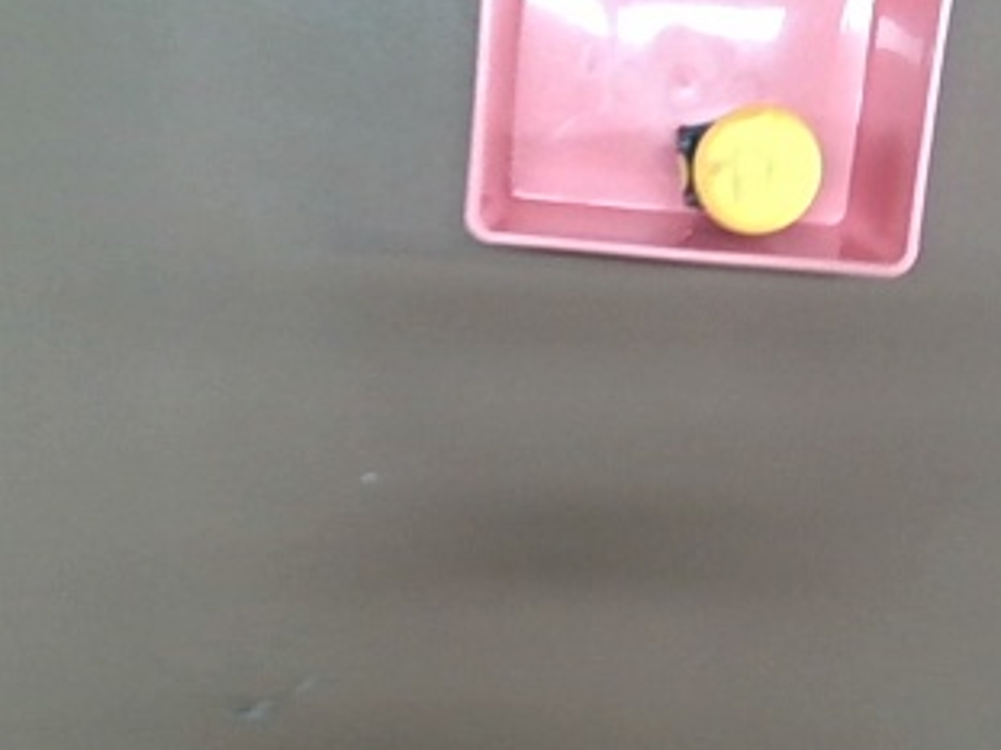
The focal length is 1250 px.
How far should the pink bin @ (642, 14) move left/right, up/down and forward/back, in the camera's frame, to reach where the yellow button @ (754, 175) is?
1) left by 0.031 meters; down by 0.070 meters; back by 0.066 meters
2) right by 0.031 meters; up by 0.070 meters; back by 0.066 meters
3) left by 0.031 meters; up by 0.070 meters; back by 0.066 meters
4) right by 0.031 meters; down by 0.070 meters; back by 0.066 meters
4) right by 0.031 meters; down by 0.070 meters; back by 0.066 meters
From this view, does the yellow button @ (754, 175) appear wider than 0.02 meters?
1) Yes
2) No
1) Yes
